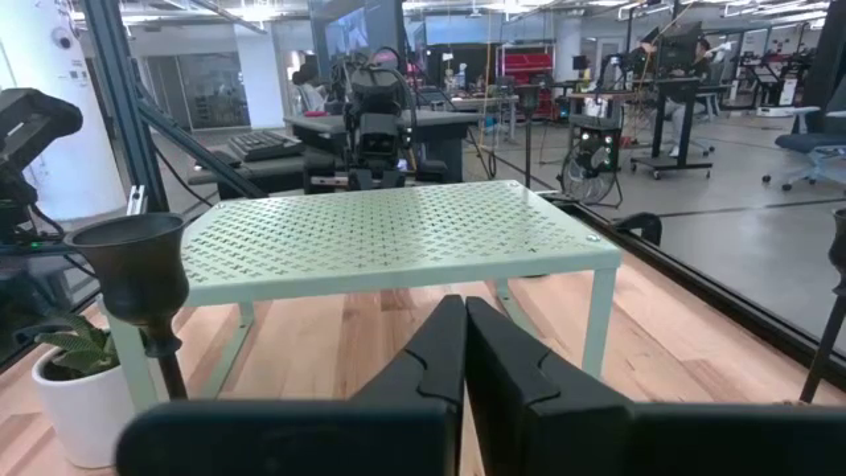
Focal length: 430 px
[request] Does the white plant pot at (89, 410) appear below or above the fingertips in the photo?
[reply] Below
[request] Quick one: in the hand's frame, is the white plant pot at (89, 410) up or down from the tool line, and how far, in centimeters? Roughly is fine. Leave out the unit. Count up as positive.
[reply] -15
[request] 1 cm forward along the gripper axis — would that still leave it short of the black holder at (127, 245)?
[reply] Yes
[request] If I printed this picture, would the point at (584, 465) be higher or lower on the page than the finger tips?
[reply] Lower
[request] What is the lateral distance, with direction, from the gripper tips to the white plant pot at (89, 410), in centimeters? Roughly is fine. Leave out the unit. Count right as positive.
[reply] -23
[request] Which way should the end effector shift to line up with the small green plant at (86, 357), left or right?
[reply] left
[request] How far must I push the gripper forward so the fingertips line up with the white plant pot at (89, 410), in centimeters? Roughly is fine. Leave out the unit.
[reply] 13
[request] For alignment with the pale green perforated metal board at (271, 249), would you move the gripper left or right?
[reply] left
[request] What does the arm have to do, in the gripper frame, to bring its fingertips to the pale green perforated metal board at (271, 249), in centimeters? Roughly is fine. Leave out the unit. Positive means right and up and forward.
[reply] -12, -6, 19
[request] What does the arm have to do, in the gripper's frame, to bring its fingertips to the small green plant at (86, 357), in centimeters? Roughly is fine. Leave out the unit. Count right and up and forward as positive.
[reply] -24, -12, 15
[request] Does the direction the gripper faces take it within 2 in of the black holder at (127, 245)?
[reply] No
